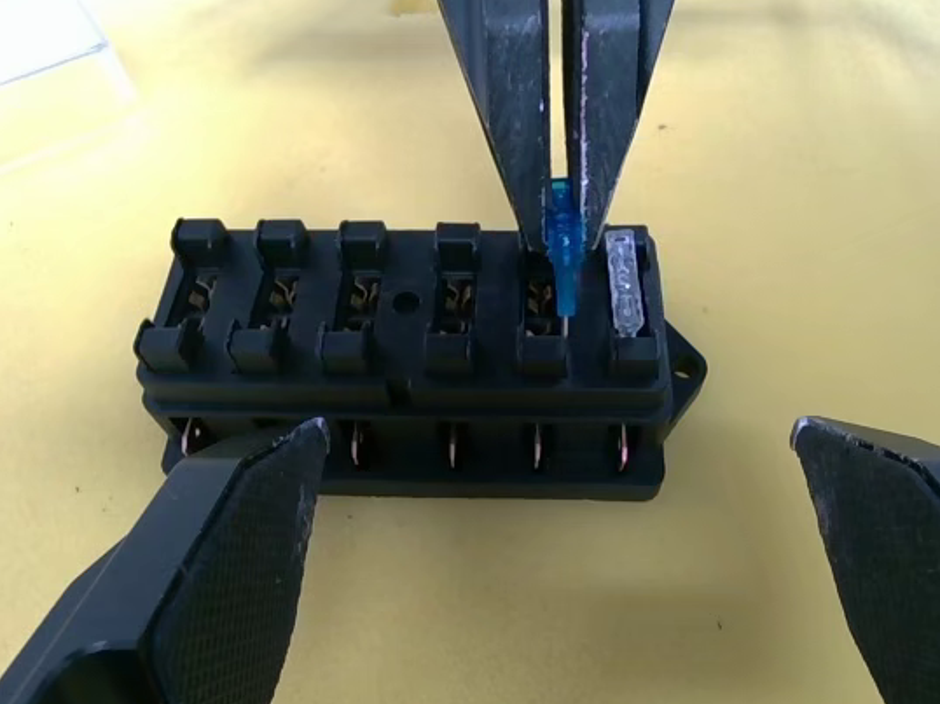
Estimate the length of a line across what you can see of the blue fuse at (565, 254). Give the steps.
Physical size ≈ 2.2 cm
Endpoints: (559, 178), (571, 317)
Size in pixels = √((571 − 559)² + (317 − 178)²) = 140 px
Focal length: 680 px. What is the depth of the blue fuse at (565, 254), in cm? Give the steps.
Depth = focal length × physical size / size in pixels = 680 × 2.2 / 140 = 10.7 cm
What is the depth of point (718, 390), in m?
0.13
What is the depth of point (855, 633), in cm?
8.5
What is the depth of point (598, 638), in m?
0.11
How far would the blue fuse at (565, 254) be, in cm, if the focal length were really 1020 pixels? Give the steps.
Depth = focal length × physical size / size in pixels = 1020 × 2.2 / 140 = 16.0 cm
